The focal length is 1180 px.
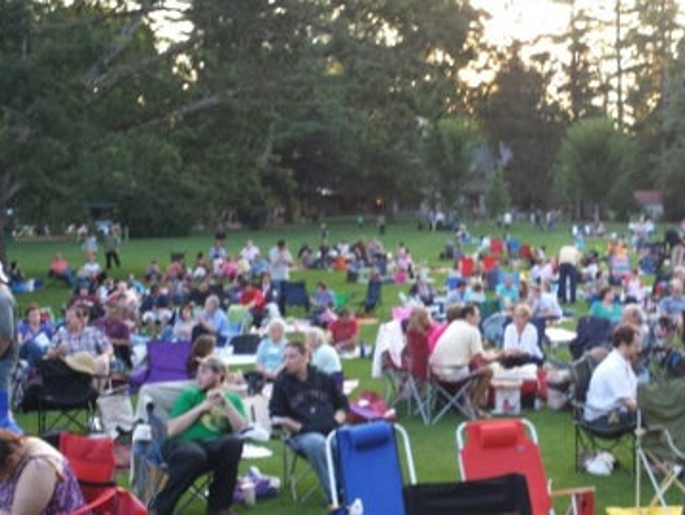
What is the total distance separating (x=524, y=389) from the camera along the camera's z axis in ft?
36.8

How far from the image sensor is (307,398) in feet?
26.4

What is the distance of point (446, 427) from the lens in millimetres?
10304

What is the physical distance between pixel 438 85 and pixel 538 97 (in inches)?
2168

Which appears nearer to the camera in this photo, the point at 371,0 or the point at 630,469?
the point at 630,469

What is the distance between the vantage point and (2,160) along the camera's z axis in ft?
74.6

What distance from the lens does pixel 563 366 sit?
11.6m

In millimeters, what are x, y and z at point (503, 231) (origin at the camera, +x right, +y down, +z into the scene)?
(7572, -1219, 54949)

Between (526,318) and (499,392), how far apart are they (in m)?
1.22

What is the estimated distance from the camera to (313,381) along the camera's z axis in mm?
8112

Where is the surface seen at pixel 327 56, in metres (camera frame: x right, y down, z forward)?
(-0.29, -3.90, 23.04)

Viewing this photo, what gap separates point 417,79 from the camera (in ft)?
79.1

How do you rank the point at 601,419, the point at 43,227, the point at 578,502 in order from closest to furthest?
the point at 578,502
the point at 601,419
the point at 43,227

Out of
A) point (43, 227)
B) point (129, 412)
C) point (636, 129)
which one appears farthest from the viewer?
point (636, 129)

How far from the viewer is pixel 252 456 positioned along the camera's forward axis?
9.35m

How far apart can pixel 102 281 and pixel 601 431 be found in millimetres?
17858

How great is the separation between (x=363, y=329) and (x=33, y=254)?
84.0 feet

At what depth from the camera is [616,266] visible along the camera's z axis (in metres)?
25.6

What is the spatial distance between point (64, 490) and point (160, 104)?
2136 cm

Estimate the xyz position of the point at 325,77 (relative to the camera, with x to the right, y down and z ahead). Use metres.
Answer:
(-0.34, -3.57, 23.55)

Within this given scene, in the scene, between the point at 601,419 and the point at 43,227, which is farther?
the point at 43,227

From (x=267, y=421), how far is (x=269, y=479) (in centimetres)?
76
